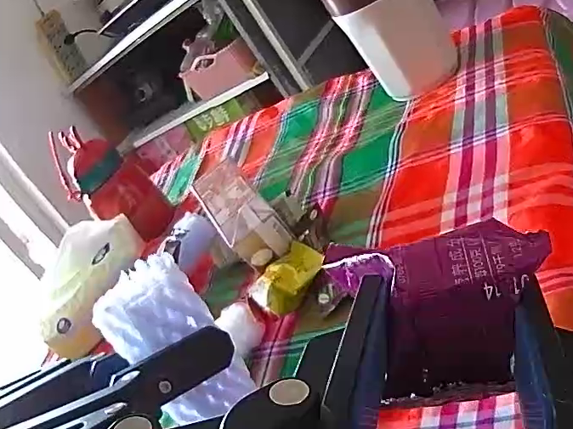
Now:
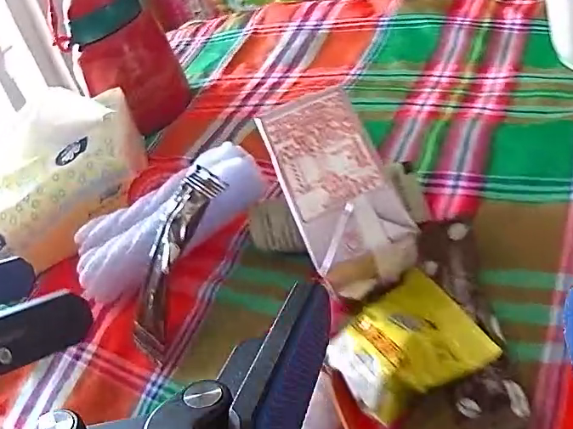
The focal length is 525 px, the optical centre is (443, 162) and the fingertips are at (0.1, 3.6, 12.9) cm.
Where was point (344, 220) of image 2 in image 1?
[238, 219]
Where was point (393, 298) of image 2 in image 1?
[284, 259]
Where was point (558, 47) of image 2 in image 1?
[386, 90]
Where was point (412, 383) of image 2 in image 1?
[286, 289]
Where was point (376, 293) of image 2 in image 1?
[273, 259]
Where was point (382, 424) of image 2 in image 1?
[280, 317]
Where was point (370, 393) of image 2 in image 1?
[264, 299]
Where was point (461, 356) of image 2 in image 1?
[308, 270]
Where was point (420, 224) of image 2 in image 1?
[296, 221]
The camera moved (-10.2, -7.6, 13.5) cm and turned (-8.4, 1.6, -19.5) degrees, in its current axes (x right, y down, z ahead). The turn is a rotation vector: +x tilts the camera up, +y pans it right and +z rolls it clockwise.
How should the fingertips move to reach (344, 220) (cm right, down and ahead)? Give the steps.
In image 1: (238, 219)
Lens distortion: large, but it mostly cancels out here
Corrected for the turn = (238, 219) rotated by (8.4, -1.6, 19.5) degrees = (226, 68)
Disparity in y = 68 − 220 = -152 px
Pixels from centre = 68 − 162 = -94 px
Depth = (focal length × move down − pixels from centre × move ahead) ÷ disparity = (525 × (-7.6) − (-94) × 13.5) ÷ (-152) = (-3990 − (-1269)) ÷ (-152) = -2721 ÷ (-152) = 17.9 cm
Right of the camera = (x − centre x) × depth ÷ focal length = (344 − 443) × 17.9 ÷ 525 = -3.4 cm
Down from the camera = (y − centre y) × depth ÷ focal length = (220 − 162) × 17.9 ÷ 525 = 2.0 cm
Offset = (right, down, depth) − fingertips = (-3.4, 2.0, 17.9) − (0.1, 3.6, 12.9) = (-3.5, -1.6, 5.0) cm
Between the fingers? no
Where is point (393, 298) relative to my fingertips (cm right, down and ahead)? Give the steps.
In image 1: (284, 259)
Lens distortion: small
Corrected for the turn = (284, 259) rotated by (8.4, -1.6, 19.5) degrees = (259, 122)
Disparity in y = 122 − 298 = -176 px
Pixels from centre = 122 − 162 = -40 px
Depth = (focal length × move down − pixels from centre × move ahead) ÷ disparity = (525 × (-7.6) − (-40) × 13.5) ÷ (-176) = (-3990 − (-540)) ÷ (-176) = -3450 ÷ (-176) = 19.6 cm
Right of the camera = (x − centre x) × depth ÷ focal length = (393 − 443) × 19.6 ÷ 525 = -1.9 cm
Down from the camera = (y − centre y) × depth ÷ focal length = (298 − 162) × 19.6 ÷ 525 = 5.1 cm
Offset = (right, down, depth) − fingertips = (-1.9, 5.1, 19.6) − (0.1, 3.6, 12.9) = (-2.0, 1.5, 6.7) cm
Between the fingers? no
